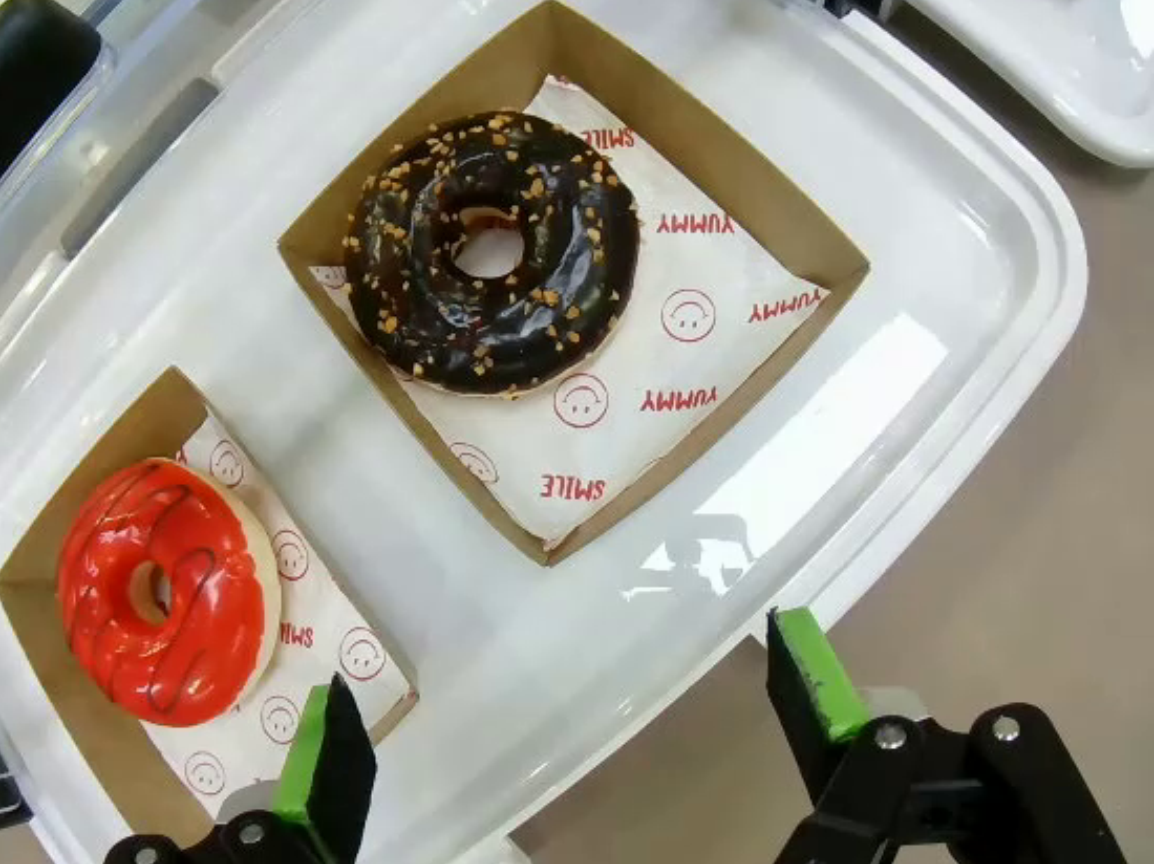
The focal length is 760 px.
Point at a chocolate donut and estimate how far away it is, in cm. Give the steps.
Pixel: (466, 332)
Endpoints: (345, 252), (636, 252)
Apparent span = 636 − 345 = 291 px
Real span ≈ 9.2 cm
Depth = focal length × real span ÷ apparent span = 760 × 9.2 ÷ 291 = 24.0 cm
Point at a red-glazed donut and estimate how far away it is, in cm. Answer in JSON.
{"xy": [177, 672], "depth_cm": 23.1}
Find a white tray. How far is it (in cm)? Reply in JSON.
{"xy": [546, 663], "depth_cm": 22.9}
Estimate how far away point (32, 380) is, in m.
0.303
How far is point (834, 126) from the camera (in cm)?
22.6
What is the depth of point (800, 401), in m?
0.223
